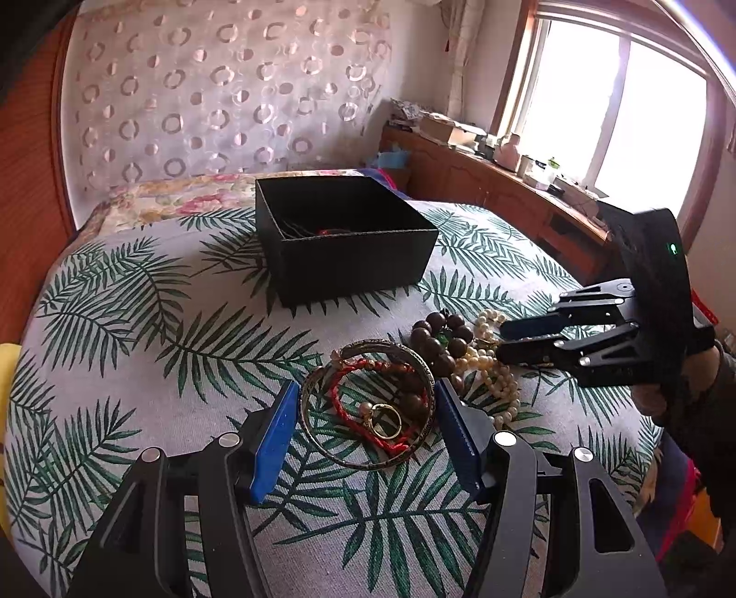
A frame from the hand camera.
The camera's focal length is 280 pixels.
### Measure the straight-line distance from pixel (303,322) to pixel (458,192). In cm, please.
Looks like 162.9 centimeters.

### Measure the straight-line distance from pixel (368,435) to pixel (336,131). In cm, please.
Looks like 217.7 centimeters.

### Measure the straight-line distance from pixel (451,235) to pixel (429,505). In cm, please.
Looks like 31.5 centimeters.

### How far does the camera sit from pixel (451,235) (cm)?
Its depth is about 35.0 centimeters.

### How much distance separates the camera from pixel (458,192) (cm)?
Its depth is about 152.8 centimeters.

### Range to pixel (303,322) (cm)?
Roughly 19.6 centimeters.

